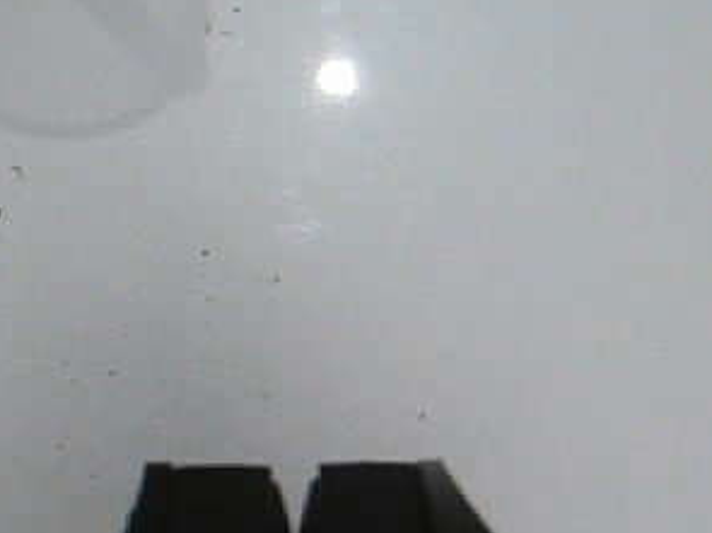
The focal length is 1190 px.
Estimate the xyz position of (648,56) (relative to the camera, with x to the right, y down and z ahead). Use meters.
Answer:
(0.100, -0.072, 0.415)

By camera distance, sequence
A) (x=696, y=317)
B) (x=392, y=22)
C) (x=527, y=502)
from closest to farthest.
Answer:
(x=527, y=502) < (x=696, y=317) < (x=392, y=22)

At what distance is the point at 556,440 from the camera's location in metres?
0.357

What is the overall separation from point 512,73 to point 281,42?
0.079 m

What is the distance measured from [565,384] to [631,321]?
0.031 metres

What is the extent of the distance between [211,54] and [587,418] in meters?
0.169

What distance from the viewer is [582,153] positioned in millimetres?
397

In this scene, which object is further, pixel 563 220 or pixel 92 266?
pixel 563 220

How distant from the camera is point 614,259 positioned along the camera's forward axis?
15.07 inches

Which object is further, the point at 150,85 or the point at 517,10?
the point at 517,10

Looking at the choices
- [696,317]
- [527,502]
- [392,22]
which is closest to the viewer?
[527,502]

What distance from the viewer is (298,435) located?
0.347 meters

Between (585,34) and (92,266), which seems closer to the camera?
(92,266)

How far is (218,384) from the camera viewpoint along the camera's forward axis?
0.350 meters

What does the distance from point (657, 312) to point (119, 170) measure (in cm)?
17.4

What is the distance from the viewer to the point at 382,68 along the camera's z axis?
401mm

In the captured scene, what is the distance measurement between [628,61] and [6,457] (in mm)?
242

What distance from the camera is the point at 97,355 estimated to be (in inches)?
13.76

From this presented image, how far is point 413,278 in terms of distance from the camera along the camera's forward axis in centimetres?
37.2

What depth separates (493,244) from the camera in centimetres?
38.0

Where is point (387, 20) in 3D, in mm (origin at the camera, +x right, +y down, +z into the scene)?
(11, -85, 408)

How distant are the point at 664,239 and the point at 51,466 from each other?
0.666 feet

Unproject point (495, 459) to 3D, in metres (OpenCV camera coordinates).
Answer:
(0.041, 0.056, 0.352)
